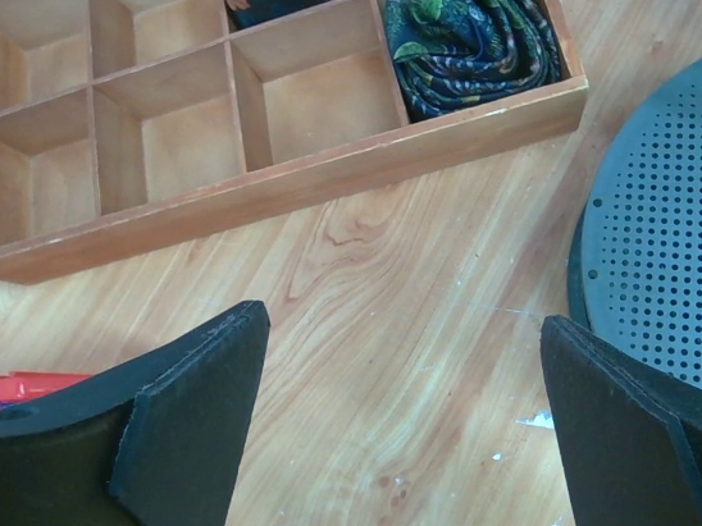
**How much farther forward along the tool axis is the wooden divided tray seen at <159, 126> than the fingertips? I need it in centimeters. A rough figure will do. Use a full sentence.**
The gripper's remaining advance to be level with the wooden divided tray seen at <159, 126> is 20 cm.

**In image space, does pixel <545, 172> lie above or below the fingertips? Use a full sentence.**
Pixel <545, 172> appears above the fingertips in the shot.

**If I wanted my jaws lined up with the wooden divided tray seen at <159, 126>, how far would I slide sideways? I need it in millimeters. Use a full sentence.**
To be in line with the wooden divided tray seen at <159, 126>, the fingertips should slide 159 mm left.

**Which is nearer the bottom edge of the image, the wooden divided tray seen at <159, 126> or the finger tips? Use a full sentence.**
The finger tips are nearer the bottom of the image than the wooden divided tray seen at <159, 126>.

